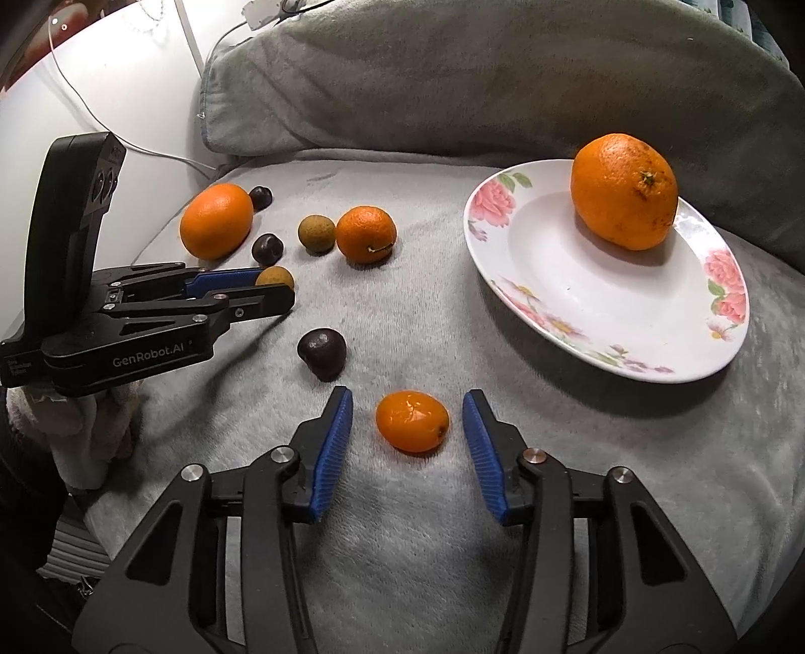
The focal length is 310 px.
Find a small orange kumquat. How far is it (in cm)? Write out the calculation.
Pixel: (412, 421)
Opposite edges: (375, 406), (445, 436)
Span in pixels = √((445 − 375)² + (436 − 406)²) = 76 px
Real span ≈ 2.9 cm
Distance from the camera = focal length × real span ÷ span in pixels = 310 × 2.9 ÷ 76 = 11.8 cm
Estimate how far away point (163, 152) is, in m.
0.303
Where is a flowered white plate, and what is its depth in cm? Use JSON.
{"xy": [554, 302], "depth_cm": 13.7}
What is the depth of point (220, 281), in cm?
17.1
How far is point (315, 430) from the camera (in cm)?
9.0
